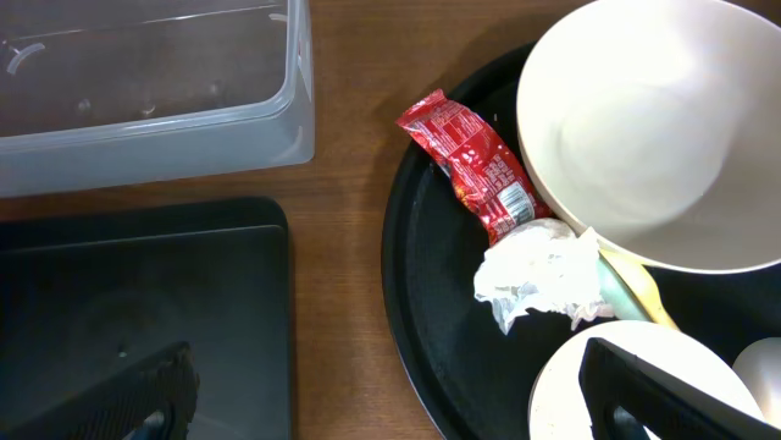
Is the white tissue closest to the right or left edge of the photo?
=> right
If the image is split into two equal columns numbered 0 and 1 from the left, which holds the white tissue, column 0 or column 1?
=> column 1
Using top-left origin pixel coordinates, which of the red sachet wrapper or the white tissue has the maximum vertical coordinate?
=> the white tissue
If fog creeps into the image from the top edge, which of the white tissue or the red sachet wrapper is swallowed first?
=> the red sachet wrapper
